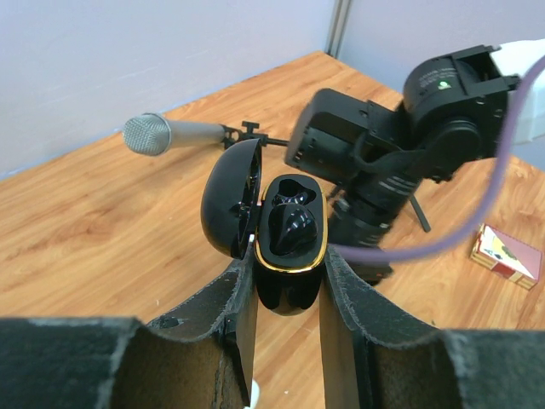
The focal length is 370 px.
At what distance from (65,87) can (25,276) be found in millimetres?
258

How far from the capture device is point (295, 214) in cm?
11.2

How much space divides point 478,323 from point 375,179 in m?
0.290

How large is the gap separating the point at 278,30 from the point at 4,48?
49.8 cm

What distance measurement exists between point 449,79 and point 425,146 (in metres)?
0.049

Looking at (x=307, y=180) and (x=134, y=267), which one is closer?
(x=307, y=180)

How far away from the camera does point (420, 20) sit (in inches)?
30.20

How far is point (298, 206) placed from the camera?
114 millimetres

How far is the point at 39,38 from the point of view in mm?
465

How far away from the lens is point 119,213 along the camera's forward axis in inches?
20.03

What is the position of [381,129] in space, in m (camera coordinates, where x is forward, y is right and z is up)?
(0.282, 0.085, 0.058)

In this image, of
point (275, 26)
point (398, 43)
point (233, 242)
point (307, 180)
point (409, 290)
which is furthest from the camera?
point (398, 43)

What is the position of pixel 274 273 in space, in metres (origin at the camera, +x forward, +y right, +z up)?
(0.107, 0.001, -0.020)

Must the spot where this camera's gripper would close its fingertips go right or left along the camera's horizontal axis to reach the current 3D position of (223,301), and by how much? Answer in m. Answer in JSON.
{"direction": "left", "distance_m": 0.019}

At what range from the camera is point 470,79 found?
250mm

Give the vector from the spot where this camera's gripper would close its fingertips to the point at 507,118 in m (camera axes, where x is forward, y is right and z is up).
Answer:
(0.089, 0.151, 0.077)

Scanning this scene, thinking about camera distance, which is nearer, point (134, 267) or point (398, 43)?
point (134, 267)

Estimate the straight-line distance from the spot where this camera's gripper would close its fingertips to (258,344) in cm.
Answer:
29.3

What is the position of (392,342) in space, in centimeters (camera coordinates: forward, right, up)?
(6.2, 2.1, -2.4)

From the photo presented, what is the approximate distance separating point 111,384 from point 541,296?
61.2 centimetres

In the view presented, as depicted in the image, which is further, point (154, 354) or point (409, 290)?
point (409, 290)

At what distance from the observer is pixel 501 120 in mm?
242

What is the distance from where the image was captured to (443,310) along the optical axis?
1.508 ft

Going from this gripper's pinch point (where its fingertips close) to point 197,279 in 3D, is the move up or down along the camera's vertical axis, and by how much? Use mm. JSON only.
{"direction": "down", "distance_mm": 72}

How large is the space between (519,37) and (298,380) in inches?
28.07

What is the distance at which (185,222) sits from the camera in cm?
51.0

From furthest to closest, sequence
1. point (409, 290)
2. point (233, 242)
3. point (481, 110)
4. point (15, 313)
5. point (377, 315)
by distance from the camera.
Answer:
1. point (409, 290)
2. point (15, 313)
3. point (481, 110)
4. point (233, 242)
5. point (377, 315)
